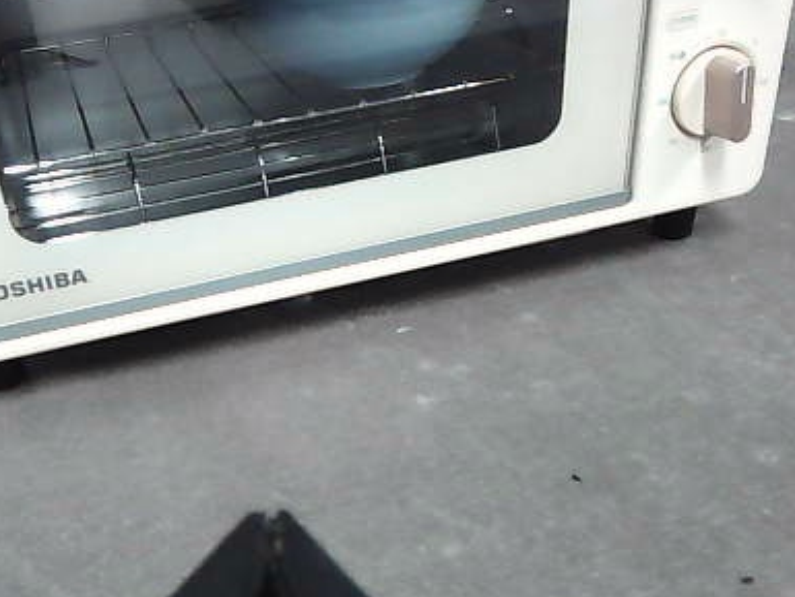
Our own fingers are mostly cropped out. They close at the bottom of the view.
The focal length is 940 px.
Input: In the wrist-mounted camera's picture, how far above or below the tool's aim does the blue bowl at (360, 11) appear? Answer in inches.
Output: 2.7 in up in the wrist view.
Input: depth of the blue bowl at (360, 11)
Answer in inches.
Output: It's about 13.5 in away.
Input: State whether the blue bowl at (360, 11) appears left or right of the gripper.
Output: Right for the blue bowl at (360, 11).
